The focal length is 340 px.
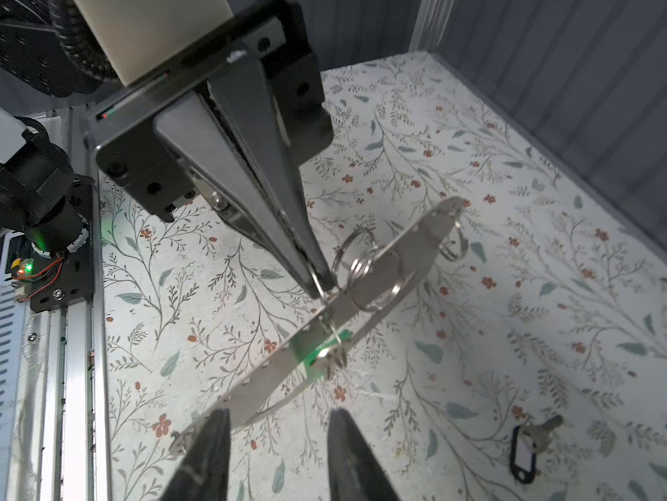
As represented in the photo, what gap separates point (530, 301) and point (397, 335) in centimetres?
17.6

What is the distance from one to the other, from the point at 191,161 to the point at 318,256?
5.4 cm

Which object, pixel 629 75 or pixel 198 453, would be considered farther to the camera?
pixel 629 75

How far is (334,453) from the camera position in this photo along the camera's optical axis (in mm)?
89

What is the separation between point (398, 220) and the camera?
1.695 ft

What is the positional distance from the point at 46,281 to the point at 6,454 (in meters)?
0.178

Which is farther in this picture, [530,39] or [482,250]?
[530,39]

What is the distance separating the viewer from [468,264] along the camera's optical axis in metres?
0.489

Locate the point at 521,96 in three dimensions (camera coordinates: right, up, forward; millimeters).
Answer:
(338, 268, 683)

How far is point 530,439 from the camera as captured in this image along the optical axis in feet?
1.255

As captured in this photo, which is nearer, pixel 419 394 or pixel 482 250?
pixel 419 394

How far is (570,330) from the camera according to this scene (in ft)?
1.494

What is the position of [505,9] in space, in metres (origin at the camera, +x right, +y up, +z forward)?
(0.303, 0.407, 0.653)

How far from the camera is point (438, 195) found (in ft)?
1.809

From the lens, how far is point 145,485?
30.7 cm

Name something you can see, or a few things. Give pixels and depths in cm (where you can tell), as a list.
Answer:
- black tag (524,456): 37.3 cm
- keyring (361,268)
- silver key (547,424): 39.3 cm
- green tag (311,356)
- long metal plate (397,257)

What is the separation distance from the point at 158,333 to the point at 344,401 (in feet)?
0.728

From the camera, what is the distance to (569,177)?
0.602 meters
